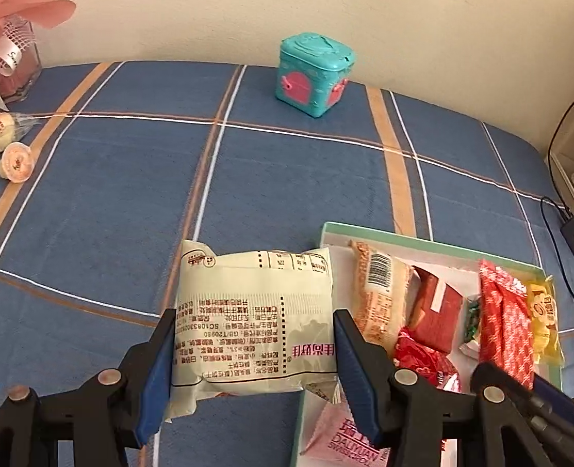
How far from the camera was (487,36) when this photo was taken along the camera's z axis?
38.7 centimetres

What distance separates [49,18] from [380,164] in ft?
1.50

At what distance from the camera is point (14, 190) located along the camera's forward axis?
0.26m

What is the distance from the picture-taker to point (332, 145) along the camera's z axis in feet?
1.17

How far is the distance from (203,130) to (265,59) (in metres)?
0.22

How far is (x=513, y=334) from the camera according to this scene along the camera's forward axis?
0.14 metres

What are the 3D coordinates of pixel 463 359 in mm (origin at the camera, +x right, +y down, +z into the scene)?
(168, 115, 247)

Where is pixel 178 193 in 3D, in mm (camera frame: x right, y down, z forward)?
(-103, -38, 288)

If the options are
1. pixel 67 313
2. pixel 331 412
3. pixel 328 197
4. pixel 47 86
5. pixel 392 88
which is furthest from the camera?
pixel 392 88

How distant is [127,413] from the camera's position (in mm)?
63

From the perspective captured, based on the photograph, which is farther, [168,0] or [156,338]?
[168,0]

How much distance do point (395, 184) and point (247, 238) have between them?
18.1cm

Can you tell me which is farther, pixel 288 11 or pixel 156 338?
pixel 288 11

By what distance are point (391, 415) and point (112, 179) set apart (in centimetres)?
31.3

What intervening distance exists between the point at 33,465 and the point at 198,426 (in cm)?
17.5

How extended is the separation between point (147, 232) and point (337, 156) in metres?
0.22

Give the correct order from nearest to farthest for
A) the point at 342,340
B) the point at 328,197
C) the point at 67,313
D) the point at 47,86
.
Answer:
1. the point at 342,340
2. the point at 67,313
3. the point at 328,197
4. the point at 47,86

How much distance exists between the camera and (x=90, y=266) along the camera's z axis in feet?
0.77

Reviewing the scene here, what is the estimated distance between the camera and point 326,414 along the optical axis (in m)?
0.19

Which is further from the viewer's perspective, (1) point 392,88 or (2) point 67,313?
(1) point 392,88

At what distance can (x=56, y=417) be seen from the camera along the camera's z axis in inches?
2.18

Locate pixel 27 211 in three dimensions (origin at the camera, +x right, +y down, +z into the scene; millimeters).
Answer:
(-267, -24, 247)

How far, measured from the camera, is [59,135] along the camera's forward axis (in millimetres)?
304
